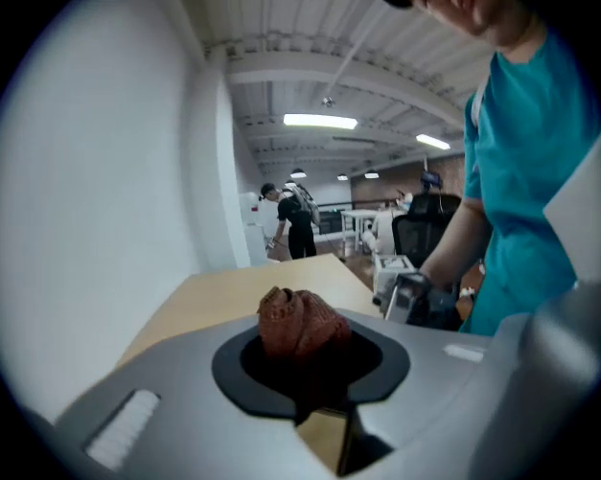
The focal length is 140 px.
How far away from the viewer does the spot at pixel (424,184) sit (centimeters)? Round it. 65
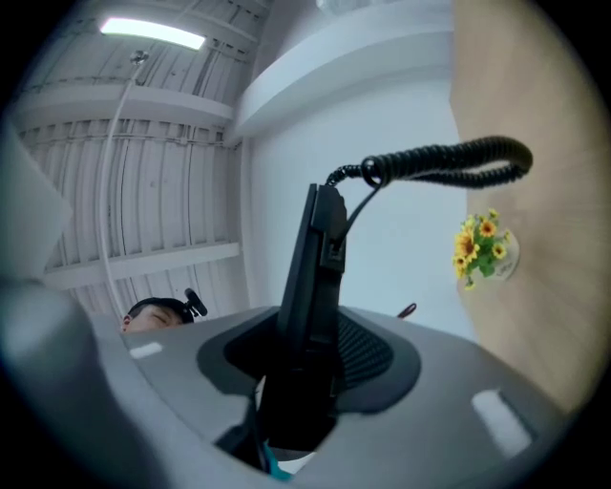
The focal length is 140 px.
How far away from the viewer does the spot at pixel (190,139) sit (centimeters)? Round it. 116
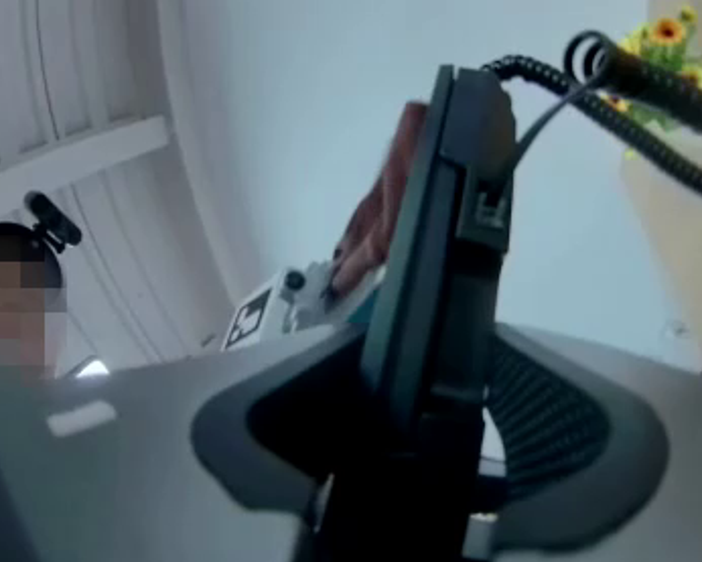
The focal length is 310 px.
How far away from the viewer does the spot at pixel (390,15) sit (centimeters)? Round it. 62
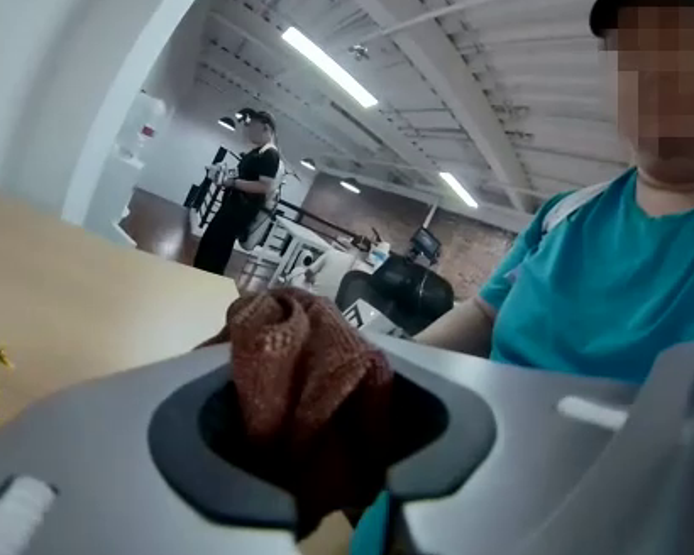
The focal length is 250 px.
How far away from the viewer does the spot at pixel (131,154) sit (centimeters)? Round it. 118
